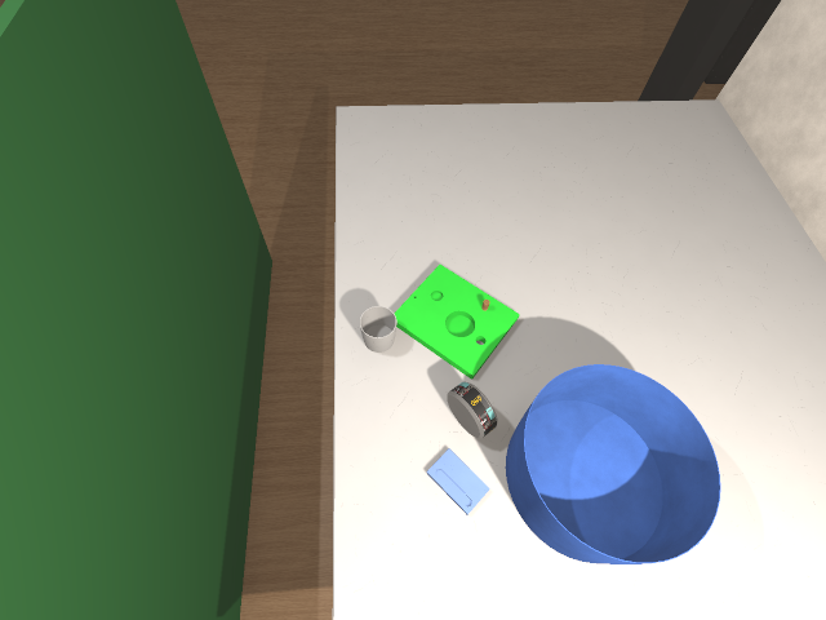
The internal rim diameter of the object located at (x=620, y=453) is 10in.
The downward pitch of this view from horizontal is 59°.
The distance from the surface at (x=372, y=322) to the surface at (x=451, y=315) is 6in.
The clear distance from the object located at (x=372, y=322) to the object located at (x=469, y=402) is 5in.
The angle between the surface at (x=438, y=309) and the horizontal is 0°.
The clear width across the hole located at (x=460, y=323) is 2in.
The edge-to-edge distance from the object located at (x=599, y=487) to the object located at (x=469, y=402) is 1in.
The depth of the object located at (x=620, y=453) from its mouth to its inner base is 5in.
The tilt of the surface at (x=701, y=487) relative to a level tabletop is 89°.
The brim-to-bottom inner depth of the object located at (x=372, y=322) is 2in.
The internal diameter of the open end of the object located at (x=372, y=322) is 2in.
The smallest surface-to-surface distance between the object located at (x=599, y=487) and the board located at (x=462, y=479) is 1in.
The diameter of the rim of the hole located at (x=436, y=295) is 1in.
